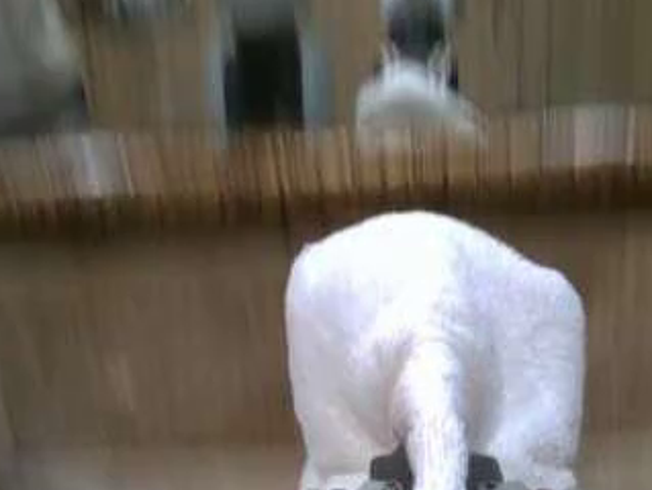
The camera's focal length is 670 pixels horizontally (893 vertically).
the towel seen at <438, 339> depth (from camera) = 8 inches.
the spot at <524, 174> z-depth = 14 inches.
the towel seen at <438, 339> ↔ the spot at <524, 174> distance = 8 inches.
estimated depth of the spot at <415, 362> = 7 inches.
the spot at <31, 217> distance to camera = 17 inches.
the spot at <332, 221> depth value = 16 inches.
